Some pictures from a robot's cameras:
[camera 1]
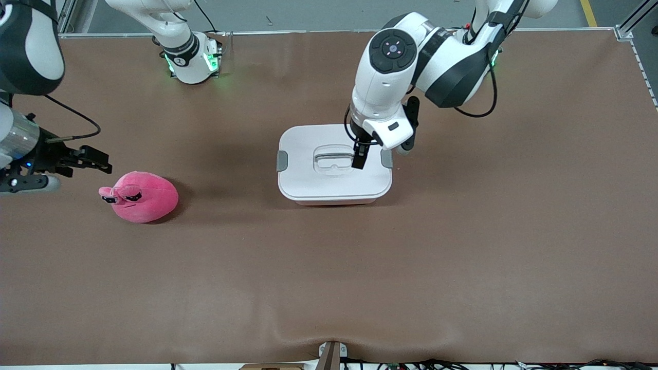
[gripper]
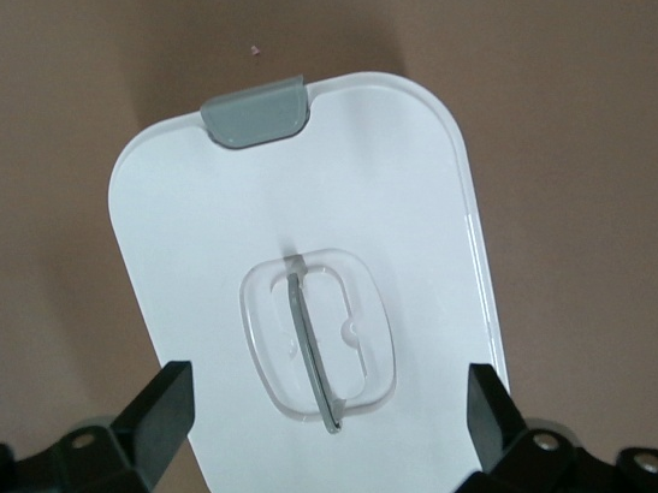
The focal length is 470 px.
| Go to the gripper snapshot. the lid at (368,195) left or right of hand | right |
